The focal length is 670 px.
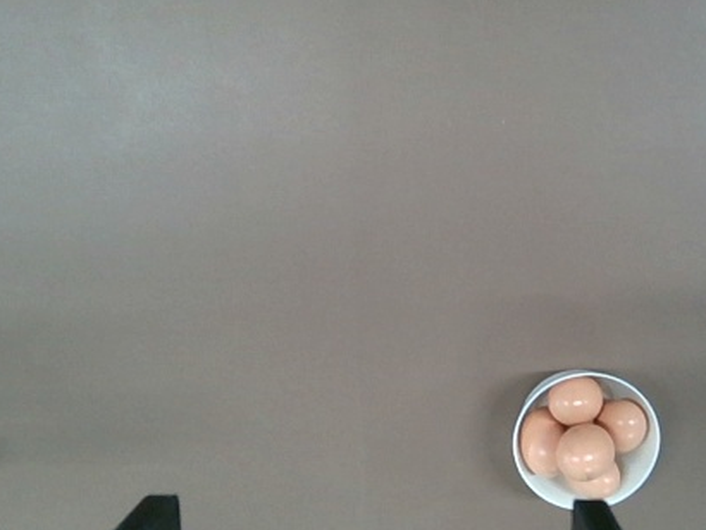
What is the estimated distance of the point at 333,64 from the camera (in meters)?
0.543

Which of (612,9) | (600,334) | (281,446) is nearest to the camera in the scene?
(612,9)

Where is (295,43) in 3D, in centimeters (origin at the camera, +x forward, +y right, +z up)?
(54.4, -4.5, 17.8)

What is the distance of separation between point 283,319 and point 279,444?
0.376 ft

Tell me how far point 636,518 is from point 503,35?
43.3 centimetres

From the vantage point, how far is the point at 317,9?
53.8 cm

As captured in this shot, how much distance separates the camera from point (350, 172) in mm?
554

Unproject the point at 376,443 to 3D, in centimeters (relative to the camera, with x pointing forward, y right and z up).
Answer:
(58.8, 2.1, -15.7)

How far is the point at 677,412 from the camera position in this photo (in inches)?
21.55

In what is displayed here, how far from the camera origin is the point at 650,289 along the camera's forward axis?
1.757 ft

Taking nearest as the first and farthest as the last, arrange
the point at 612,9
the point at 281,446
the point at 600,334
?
1. the point at 612,9
2. the point at 600,334
3. the point at 281,446

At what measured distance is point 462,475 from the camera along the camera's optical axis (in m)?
0.582

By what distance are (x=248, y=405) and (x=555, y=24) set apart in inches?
16.15

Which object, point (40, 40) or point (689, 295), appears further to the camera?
point (40, 40)

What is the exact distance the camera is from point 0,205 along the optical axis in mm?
598

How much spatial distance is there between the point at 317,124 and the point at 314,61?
0.050m

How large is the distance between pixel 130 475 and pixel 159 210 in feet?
0.798

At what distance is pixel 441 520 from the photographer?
1.939ft

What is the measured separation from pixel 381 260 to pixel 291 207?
0.087 metres

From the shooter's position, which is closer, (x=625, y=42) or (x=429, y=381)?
(x=625, y=42)

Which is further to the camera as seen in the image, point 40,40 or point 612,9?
point 40,40

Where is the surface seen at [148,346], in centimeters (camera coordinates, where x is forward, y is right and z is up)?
(60.1, -17.6, -7.1)

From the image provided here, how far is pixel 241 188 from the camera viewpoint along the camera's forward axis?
0.568 meters
